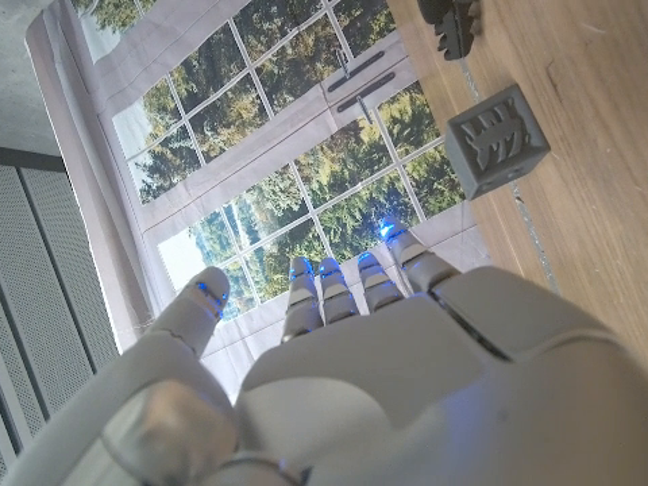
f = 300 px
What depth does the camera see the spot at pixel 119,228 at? 77.2cm
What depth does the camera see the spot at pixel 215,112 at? 69.7cm
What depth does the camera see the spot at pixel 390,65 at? 57.9cm
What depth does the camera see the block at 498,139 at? 22.1cm
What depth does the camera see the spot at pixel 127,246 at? 76.7cm
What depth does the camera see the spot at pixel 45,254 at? 126.4cm
